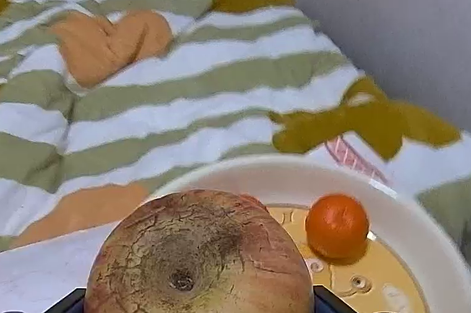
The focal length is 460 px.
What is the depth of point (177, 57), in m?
0.770
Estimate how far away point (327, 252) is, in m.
0.259
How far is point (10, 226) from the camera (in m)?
0.513
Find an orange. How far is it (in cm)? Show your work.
Position in the image: (336, 222)
Endpoints: (334, 259), (339, 193)
Apparent span = sqrt((339 - 334)^2 + (259 - 193)^2) = 66 px
Physical span: about 3.8 cm
Distance from the camera = focal length * physical span / apparent span = 460 * 3.8 / 66 = 26.5 cm
